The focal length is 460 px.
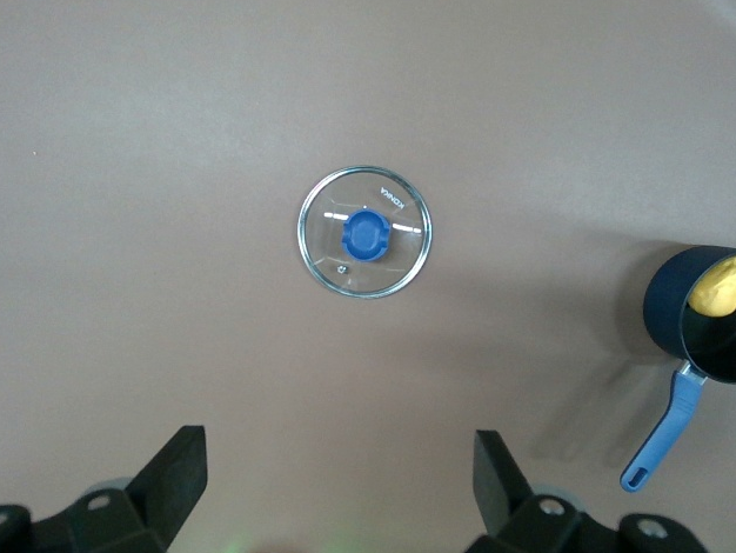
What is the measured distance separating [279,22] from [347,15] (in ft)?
0.273

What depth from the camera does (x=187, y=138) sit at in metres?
0.572

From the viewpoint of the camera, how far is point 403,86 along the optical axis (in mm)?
571

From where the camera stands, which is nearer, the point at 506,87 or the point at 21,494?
the point at 506,87

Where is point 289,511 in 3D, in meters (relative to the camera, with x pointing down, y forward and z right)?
(0.341, 0.653, -0.114)

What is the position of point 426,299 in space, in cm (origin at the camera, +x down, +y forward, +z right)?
(3.1, 61.2, 7.8)

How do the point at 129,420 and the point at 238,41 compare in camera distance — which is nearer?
the point at 238,41

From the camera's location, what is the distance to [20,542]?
9.5cm

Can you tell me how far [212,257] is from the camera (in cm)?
59.6

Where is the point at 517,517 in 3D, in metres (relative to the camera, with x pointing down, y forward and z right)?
(0.055, 0.102, 0.034)

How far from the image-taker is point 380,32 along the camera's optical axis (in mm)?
560

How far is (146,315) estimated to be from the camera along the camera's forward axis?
60.4 centimetres

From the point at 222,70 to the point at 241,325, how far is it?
32.3 cm

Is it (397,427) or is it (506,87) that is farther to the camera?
(397,427)

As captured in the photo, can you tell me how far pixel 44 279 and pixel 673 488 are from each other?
93.5 cm

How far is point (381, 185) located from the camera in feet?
1.926

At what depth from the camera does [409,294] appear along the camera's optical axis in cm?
61.0

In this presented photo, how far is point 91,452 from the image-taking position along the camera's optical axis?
63.2 cm

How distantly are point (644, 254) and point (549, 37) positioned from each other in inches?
12.21

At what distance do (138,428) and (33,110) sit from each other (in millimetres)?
433

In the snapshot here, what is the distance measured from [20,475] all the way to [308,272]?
0.502 meters
